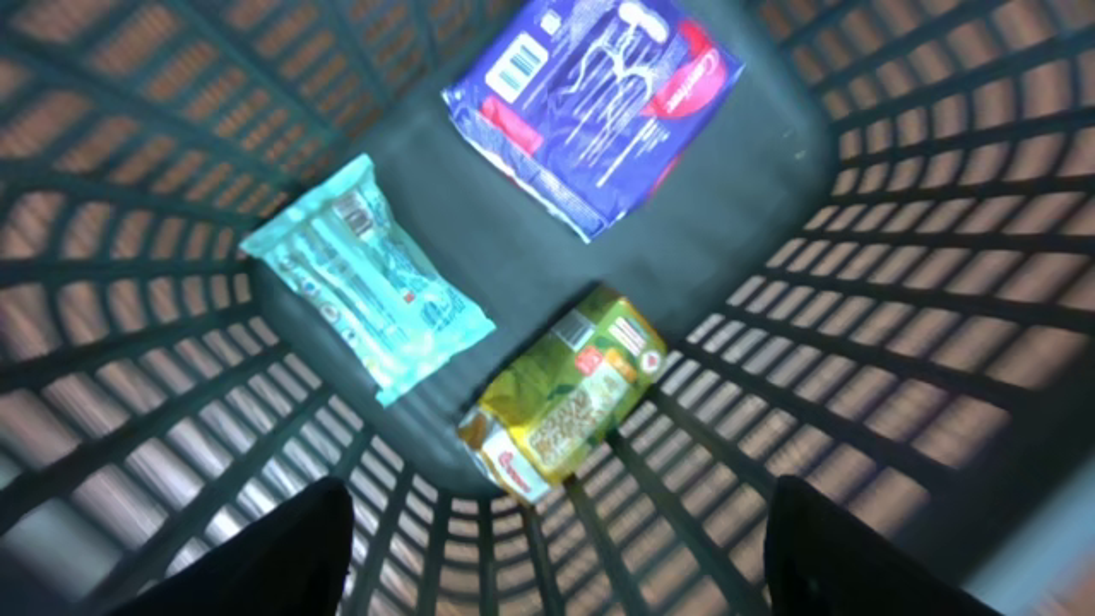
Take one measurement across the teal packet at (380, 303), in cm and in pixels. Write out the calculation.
Actual size ≈ 12.8 cm
Edges: (301, 197), (432, 372)
Apparent size = √((432 − 301)² + (372 − 197)²) = 219 px
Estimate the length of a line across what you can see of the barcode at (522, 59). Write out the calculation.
Actual size ≈ 3.4 cm
Edges: (497, 92), (536, 42)
Apparent size = √((536 − 497)² + (92 − 42)²) = 63 px
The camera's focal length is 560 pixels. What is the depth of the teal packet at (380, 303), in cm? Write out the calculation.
Depth = focal length × actual size ÷ apparent size = 560 × 12.8 ÷ 219 = 32.7 cm
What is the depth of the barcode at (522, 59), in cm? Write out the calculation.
Depth = focal length × actual size ÷ apparent size = 560 × 3.4 ÷ 63 = 30.2 cm
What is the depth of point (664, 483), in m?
0.265
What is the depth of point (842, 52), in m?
0.319
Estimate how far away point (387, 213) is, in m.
0.333
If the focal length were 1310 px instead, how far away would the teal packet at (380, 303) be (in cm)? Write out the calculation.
Depth = focal length × actual size ÷ apparent size = 1310 × 12.8 ÷ 219 = 76.6 cm
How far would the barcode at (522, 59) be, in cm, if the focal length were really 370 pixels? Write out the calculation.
Depth = focal length × actual size ÷ apparent size = 370 × 3.4 ÷ 63 = 20.0 cm
